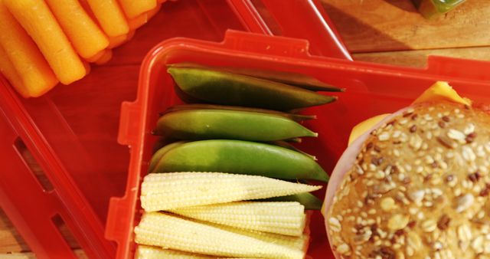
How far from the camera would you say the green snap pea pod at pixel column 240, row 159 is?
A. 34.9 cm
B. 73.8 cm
A
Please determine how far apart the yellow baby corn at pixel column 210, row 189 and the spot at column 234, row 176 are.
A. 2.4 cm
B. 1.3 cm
B
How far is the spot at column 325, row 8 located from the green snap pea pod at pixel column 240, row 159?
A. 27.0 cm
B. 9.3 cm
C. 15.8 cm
B
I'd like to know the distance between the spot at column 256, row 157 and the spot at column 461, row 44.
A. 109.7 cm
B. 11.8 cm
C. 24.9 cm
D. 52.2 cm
B
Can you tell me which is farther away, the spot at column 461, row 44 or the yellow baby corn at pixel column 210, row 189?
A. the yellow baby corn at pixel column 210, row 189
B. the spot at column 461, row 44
B
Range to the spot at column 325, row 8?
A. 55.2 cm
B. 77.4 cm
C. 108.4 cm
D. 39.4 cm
D
